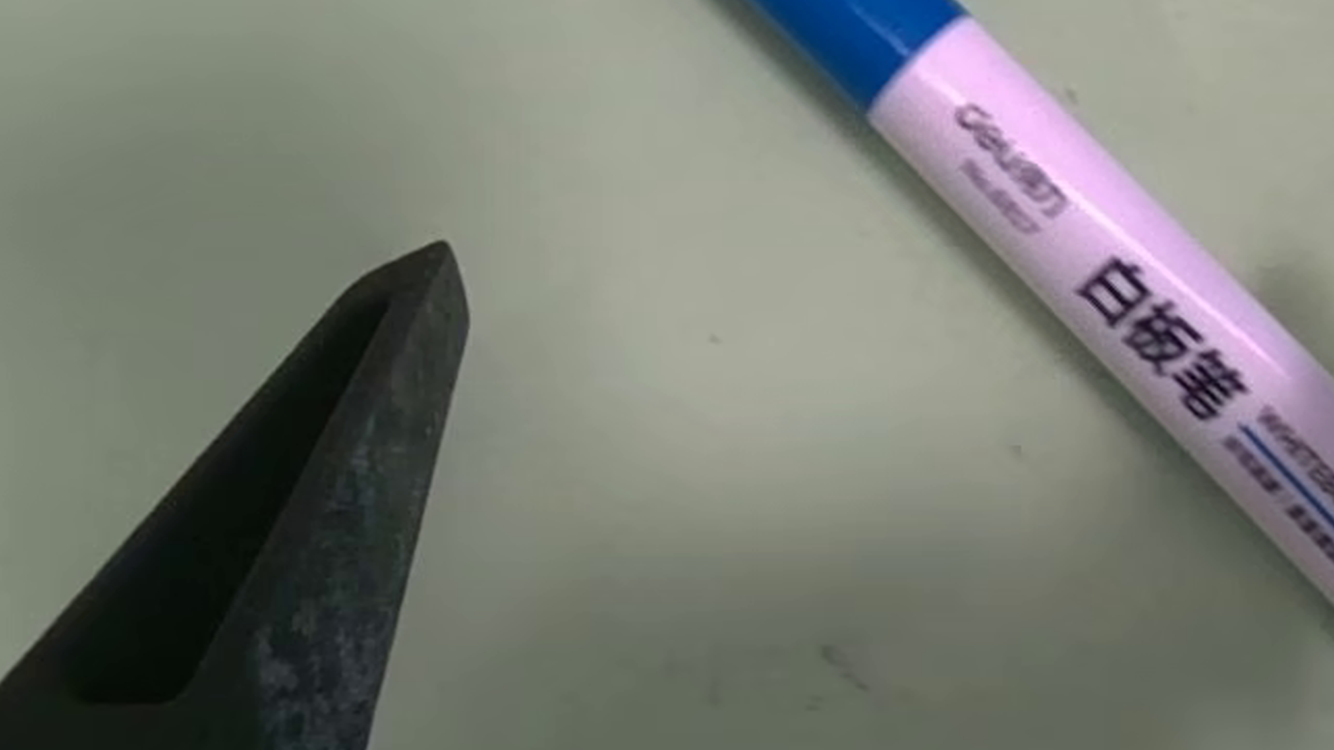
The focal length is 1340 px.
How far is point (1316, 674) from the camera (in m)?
0.146
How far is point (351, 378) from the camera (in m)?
0.101
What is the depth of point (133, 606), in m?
0.080
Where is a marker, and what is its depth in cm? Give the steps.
Position in the image: (1264, 419)
Edges: (1104, 365), (1213, 260)
Apparent span = √((1213 − 1104)² + (365 − 260)²) = 151 px
True span ≈ 1.5 cm
Depth = focal length × true span ÷ apparent span = 1340 × 1.5 ÷ 151 = 13.3 cm
